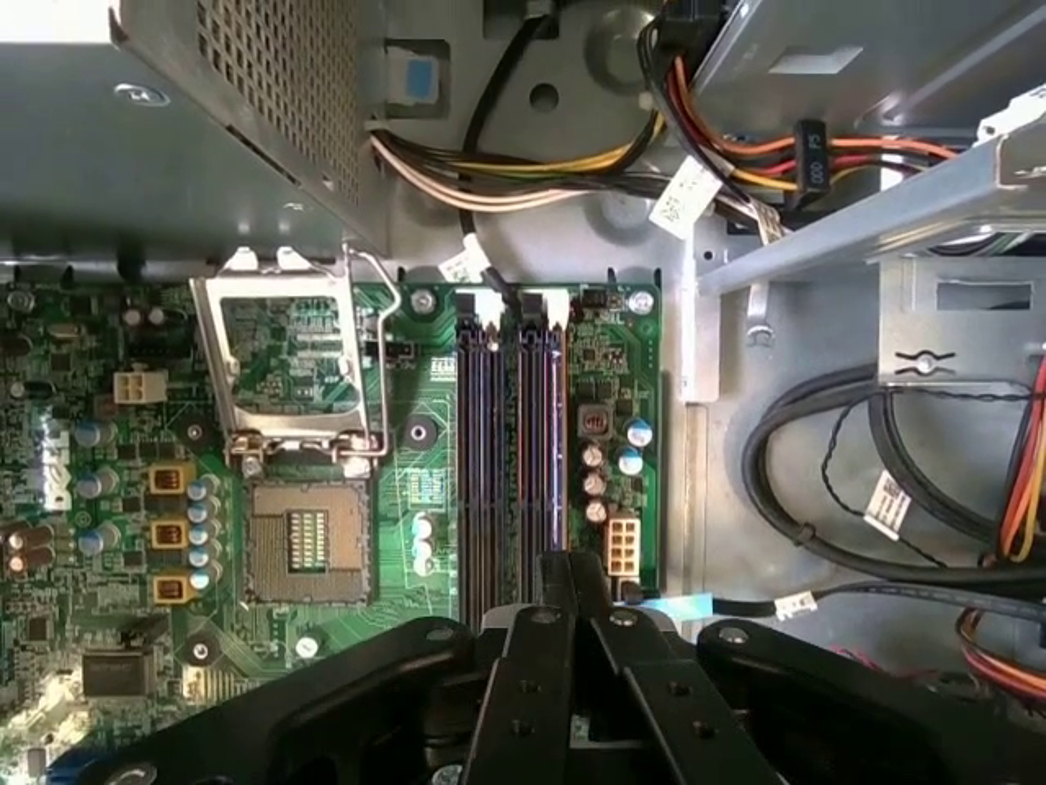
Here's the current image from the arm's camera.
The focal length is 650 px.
The image puts the power supply at a depth of 9.1 centimetres.
The CPU socket has a width of 4.0 centimetres.
